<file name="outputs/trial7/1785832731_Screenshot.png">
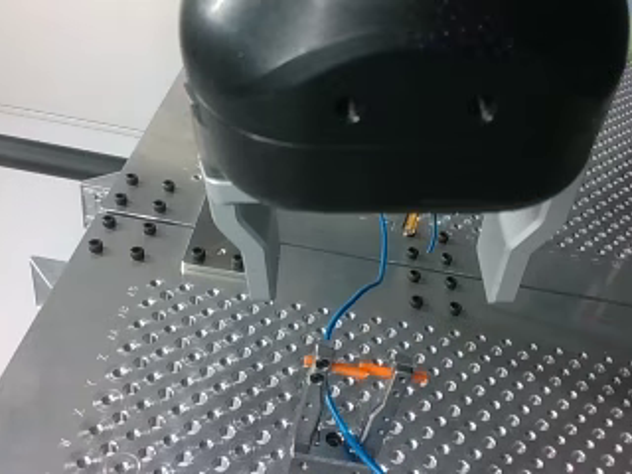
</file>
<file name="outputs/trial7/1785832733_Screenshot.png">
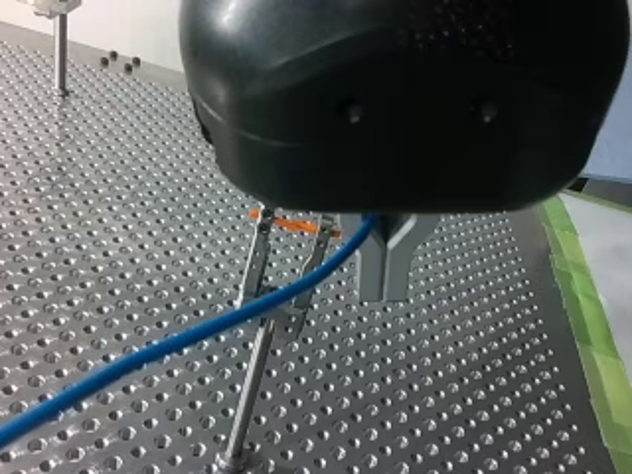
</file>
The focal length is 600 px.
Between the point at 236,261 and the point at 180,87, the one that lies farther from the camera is the point at 180,87.
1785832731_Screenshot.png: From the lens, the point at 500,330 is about 451 millimeters away.
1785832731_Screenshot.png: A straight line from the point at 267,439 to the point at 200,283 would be 133 millimeters long.
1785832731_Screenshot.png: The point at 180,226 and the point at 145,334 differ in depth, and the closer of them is the point at 145,334.
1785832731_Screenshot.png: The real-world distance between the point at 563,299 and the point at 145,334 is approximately 334 millimeters.
